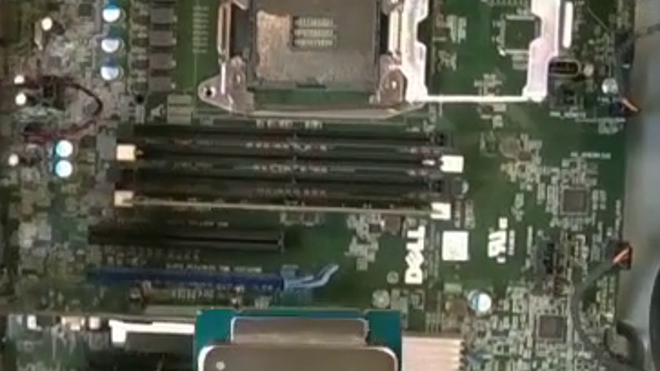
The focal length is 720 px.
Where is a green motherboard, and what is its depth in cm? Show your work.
Position in the image: (319, 68)
Edge pixels: (8, 124), (624, 156)
Span in pixels = √((624 − 8)² + (156 − 124)²) = 617 px
Actual span ≈ 28.3 cm
Depth = focal length × actual span / span in pixels = 720 × 28.3 / 617 = 33.0 cm
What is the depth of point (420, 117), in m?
0.33
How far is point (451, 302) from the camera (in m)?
0.33
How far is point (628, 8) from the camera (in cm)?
32.1
